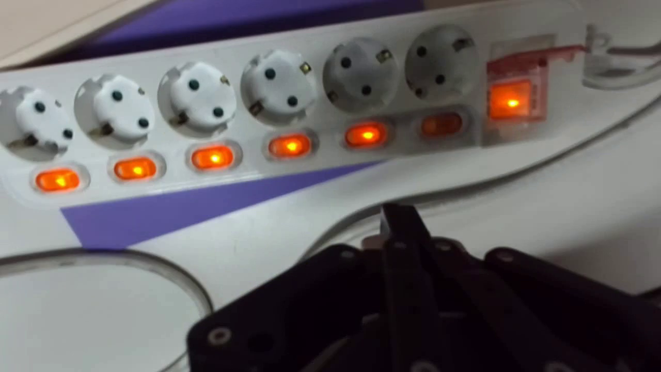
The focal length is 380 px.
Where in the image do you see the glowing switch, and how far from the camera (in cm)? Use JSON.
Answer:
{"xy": [366, 135], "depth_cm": 20.5}

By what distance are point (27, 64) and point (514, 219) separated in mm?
310

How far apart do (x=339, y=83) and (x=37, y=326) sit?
0.900 feet

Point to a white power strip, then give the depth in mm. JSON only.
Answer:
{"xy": [253, 155], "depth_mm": 206}

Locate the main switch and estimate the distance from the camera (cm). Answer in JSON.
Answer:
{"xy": [511, 101], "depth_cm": 20.5}

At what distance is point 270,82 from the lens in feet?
0.680

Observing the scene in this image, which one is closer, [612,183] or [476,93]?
[476,93]

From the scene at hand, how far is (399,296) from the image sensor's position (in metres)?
0.094

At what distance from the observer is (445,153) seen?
9.87 inches

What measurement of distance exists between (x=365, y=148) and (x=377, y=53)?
51 mm

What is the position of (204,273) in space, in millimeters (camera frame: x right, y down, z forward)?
(-91, 61, 269)

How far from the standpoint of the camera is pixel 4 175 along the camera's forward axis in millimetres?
200

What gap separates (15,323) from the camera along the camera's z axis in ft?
0.888

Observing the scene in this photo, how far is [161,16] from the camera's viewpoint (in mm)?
213

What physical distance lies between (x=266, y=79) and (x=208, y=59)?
32 mm

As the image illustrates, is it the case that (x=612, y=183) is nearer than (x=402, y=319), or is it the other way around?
(x=402, y=319)

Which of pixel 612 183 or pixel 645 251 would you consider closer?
pixel 612 183

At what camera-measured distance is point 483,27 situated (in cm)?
18.8

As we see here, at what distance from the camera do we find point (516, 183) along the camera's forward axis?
0.260m

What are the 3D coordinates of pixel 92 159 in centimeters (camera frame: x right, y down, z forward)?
(-12.7, -1.5, 20.0)
